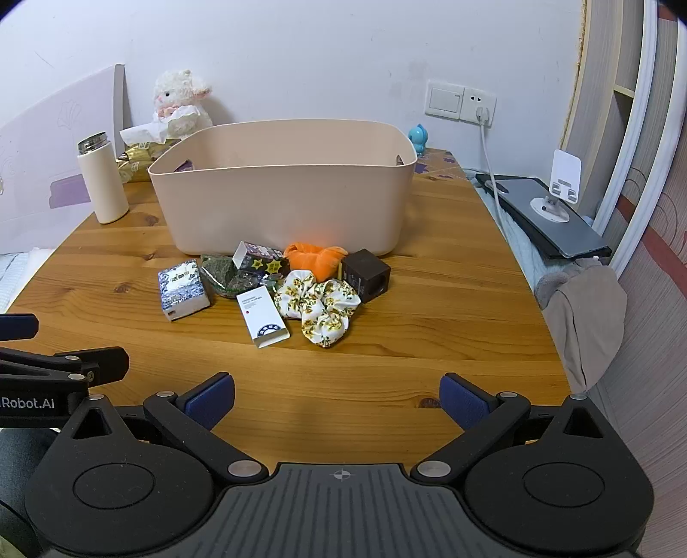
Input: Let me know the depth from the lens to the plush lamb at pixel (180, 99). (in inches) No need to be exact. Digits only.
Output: 22
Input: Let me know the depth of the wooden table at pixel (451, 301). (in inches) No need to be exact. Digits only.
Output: 13
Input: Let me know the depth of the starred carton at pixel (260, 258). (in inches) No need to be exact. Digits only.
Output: 12
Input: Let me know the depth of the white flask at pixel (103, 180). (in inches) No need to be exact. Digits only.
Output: 15
